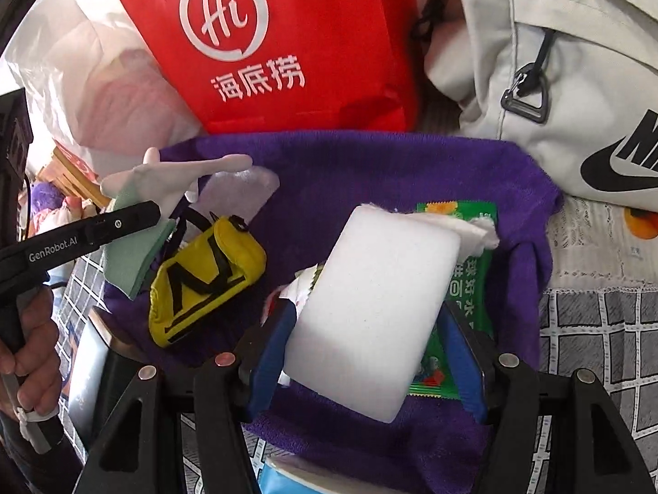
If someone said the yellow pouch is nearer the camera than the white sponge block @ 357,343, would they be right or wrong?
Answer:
wrong
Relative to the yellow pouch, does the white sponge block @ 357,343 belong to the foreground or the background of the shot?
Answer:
the foreground
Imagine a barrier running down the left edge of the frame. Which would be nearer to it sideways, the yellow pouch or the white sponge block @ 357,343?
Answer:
the yellow pouch
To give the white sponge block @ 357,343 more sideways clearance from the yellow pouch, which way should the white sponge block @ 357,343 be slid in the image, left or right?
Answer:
right
